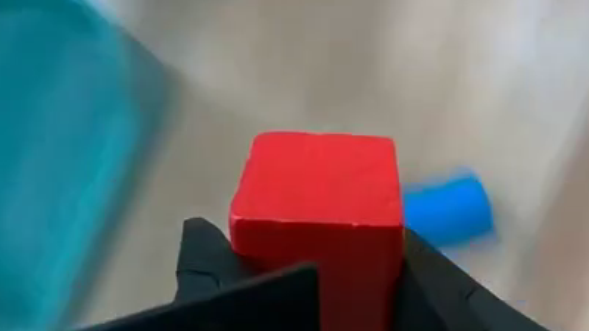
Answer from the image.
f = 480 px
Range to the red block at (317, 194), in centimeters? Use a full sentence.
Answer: Relative to the camera, the red block at (317, 194) sits at a depth of 8.3 centimetres.
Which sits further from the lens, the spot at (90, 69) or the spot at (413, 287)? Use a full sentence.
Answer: Ranking the spot at (413, 287) and the spot at (90, 69) by depth, the farther comes out as the spot at (90, 69).
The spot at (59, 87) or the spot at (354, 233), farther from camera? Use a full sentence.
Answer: Ranking the spot at (59, 87) and the spot at (354, 233) by depth, the farther comes out as the spot at (59, 87).
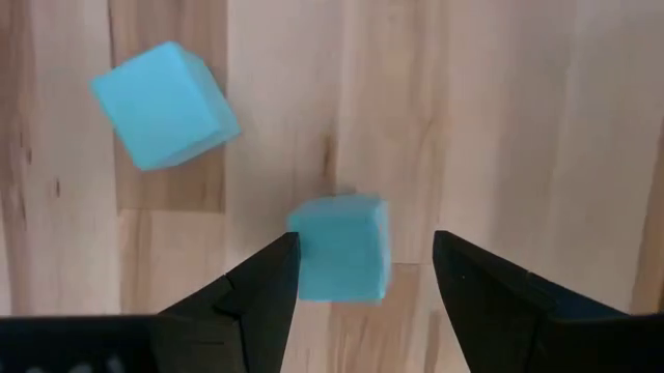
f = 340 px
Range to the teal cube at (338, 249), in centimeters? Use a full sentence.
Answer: Relative to the camera, the teal cube at (338, 249) sits at a depth of 11.0 centimetres.
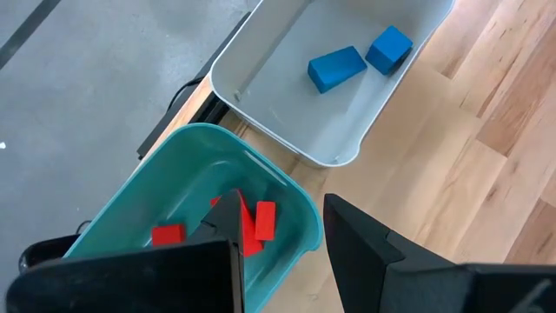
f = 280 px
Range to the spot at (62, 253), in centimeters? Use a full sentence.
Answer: Relative to the camera, the spot at (62, 253) sits at a depth of 28.7 centimetres.
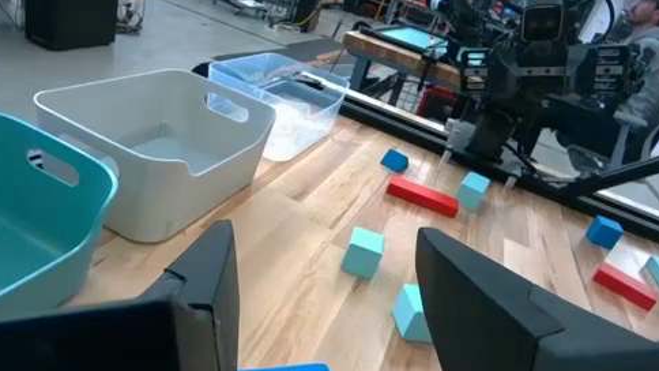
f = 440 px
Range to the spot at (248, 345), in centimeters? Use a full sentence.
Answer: Relative to the camera, the spot at (248, 345) sits at a depth of 28.9 centimetres.
